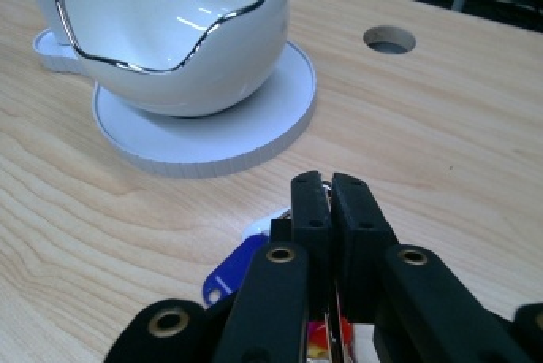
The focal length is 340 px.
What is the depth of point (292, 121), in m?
0.237
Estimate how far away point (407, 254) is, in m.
0.075
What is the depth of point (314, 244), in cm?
8.1
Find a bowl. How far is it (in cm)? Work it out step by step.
Position in the image: (200, 56)
Edge pixels: (78, 58), (277, 58)
Apparent size = 277 − 78 = 199 px
True size ≈ 11.2 cm
Distance = focal length × true size / apparent size = 340 × 11.2 / 199 = 19.1 cm
